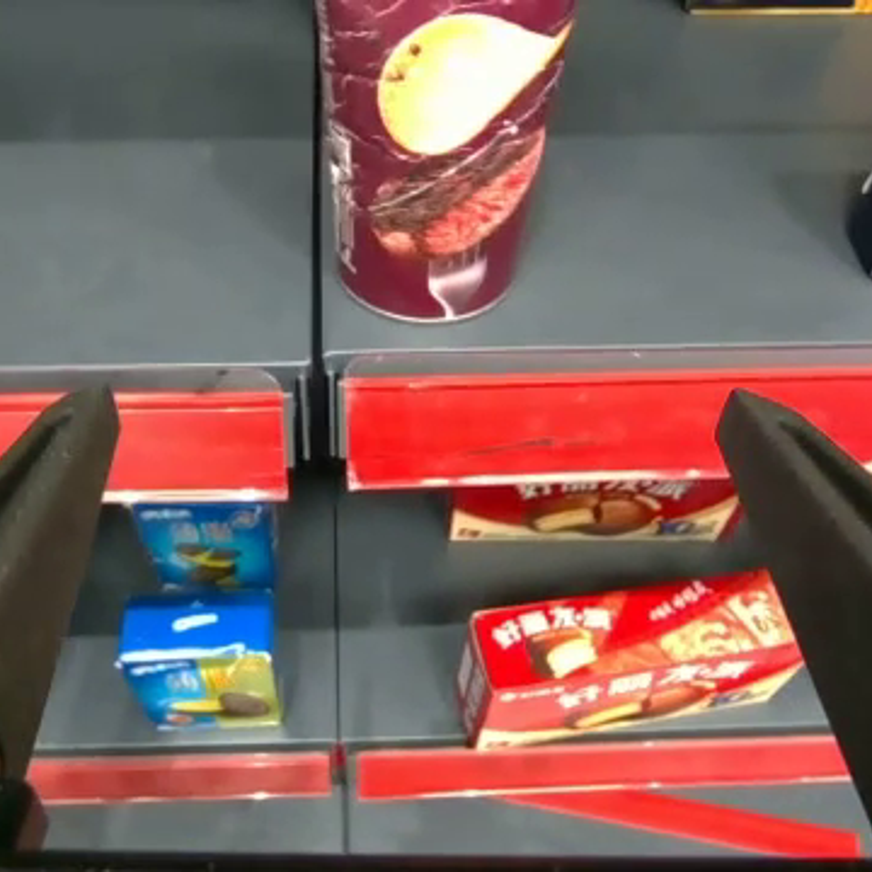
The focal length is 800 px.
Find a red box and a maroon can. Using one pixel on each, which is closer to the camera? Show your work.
Red box: pixel (582, 664), depth: about 49.6 cm
Maroon can: pixel (444, 73), depth: about 21.1 cm
Depths: 21.1 < 49.6
Closer: maroon can
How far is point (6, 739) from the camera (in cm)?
8.4
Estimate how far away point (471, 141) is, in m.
0.224
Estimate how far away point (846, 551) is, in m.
0.092
